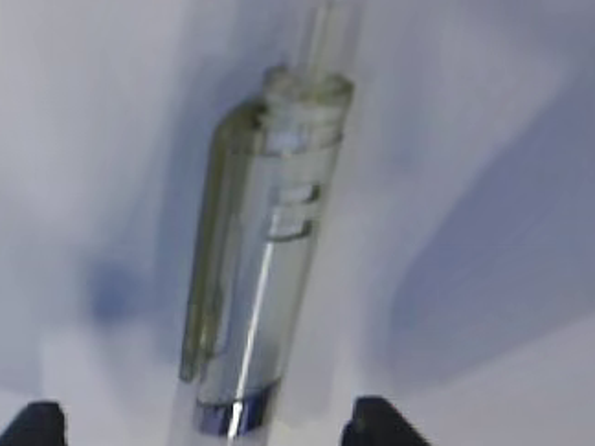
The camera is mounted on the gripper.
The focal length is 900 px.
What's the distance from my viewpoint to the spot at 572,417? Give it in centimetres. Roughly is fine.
13cm

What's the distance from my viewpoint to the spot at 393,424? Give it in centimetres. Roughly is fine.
11cm

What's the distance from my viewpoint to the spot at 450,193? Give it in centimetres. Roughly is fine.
12cm

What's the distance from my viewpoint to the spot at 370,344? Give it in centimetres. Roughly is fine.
13cm

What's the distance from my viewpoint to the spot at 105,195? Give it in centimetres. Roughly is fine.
12cm

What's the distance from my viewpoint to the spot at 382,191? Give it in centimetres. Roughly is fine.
12cm

